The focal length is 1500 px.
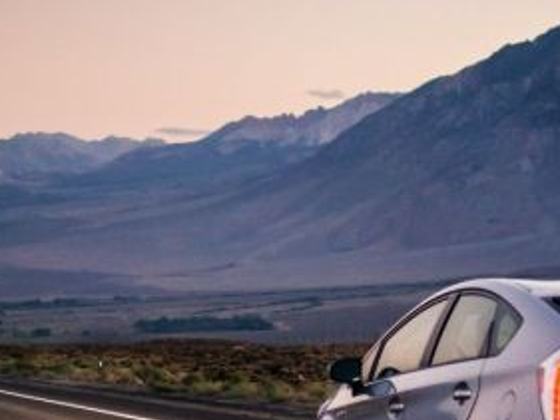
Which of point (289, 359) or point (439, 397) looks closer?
point (439, 397)

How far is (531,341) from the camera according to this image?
25.5ft

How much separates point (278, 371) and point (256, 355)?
637 inches

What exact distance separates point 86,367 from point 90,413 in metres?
32.2

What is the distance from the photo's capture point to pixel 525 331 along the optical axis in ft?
25.9

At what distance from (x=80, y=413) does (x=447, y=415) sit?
55.7 ft

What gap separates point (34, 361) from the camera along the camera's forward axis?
213 ft

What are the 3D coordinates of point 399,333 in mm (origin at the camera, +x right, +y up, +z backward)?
(788, -816, -9906)

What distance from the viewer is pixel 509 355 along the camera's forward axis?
786cm

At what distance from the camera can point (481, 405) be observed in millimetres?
7910

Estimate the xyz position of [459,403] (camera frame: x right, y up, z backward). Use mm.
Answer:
(973, -1050, -8156)

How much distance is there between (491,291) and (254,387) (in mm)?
25242

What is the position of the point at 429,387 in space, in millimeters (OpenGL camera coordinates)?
(855, -1017, -8597)

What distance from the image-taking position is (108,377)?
44973mm

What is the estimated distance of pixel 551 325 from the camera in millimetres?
7745

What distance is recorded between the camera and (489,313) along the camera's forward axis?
873 cm

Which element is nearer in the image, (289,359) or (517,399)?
(517,399)

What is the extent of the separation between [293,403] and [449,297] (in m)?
20.1

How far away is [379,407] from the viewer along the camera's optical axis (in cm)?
923

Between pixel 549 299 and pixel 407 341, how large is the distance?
6.06ft
